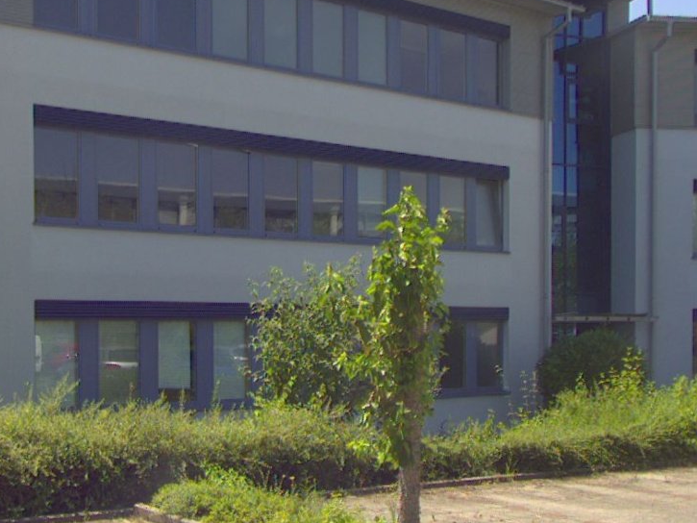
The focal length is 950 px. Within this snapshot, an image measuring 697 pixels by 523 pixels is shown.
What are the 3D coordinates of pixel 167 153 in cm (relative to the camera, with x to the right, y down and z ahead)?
(-337, -196, 1775)

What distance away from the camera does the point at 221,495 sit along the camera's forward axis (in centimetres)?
720

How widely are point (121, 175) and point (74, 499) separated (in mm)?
10370

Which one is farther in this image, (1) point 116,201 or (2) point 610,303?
(2) point 610,303

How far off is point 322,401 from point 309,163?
1054 cm

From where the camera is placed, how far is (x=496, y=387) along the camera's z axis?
2341cm

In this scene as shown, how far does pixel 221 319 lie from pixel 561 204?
11410mm

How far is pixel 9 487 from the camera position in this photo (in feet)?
23.2

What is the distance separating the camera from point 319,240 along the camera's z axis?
19.7 meters

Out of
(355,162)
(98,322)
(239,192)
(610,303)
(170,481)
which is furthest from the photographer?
(610,303)

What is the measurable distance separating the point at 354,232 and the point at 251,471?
12.3 metres

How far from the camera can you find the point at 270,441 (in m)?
9.12

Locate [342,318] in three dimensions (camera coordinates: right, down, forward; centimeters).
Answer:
(-5, 34, 594)

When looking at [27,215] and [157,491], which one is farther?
[27,215]

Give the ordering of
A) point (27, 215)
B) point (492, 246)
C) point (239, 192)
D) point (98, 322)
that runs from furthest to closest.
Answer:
point (492, 246) > point (239, 192) > point (98, 322) > point (27, 215)

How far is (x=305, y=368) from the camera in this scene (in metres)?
12.0

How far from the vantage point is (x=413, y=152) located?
71.0 feet

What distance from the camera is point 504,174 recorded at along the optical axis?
24.1 meters

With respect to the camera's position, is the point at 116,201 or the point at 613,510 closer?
the point at 613,510

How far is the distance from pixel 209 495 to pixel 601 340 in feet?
52.9

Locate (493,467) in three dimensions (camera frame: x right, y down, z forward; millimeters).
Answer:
(1583, 2234, 11121)

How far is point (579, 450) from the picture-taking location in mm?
12176

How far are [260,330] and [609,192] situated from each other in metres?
17.3
